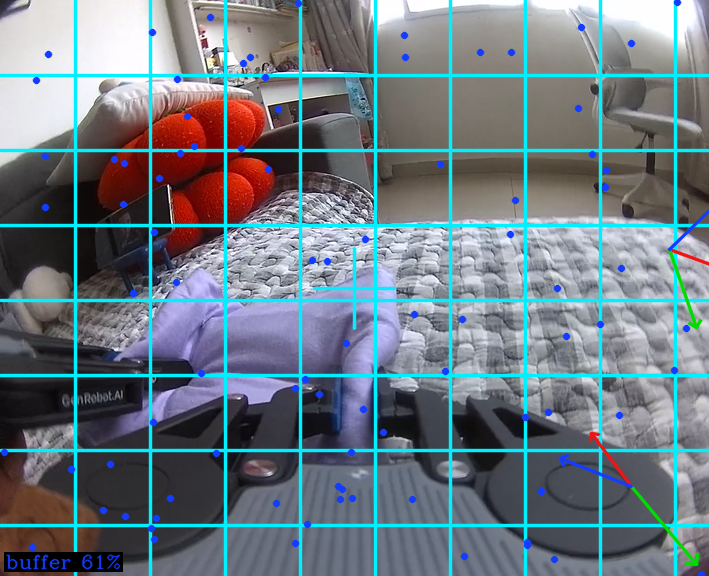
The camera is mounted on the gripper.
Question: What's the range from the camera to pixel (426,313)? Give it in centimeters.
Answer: 21.2 centimetres

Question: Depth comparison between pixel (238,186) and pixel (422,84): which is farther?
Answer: pixel (422,84)

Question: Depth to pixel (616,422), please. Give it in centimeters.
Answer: 10.8 centimetres

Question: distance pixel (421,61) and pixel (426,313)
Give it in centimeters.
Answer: 199.8 centimetres

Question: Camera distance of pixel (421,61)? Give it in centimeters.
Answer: 159.1 centimetres

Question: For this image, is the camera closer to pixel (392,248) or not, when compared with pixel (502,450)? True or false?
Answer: false

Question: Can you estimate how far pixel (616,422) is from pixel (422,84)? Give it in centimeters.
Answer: 206.9 centimetres

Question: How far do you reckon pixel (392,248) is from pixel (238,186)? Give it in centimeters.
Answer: 34.1 centimetres

